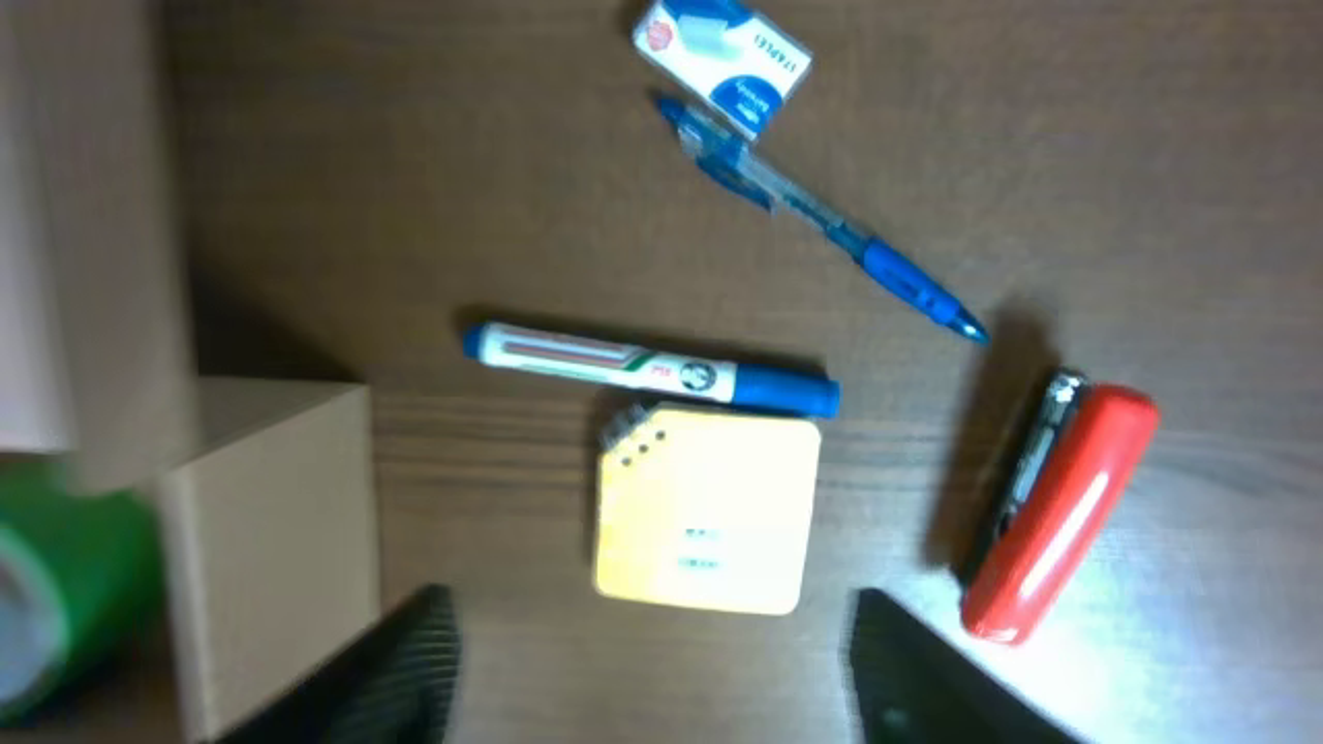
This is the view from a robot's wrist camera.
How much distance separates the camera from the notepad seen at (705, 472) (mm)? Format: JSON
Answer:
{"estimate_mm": 249}
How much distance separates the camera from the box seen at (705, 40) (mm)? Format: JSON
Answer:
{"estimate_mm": 220}
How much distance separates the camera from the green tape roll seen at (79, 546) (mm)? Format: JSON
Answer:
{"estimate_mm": 245}
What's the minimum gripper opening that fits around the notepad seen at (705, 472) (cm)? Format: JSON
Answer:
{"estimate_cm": 8.0}
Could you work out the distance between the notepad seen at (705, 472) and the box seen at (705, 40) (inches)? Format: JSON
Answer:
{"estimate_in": 5.9}
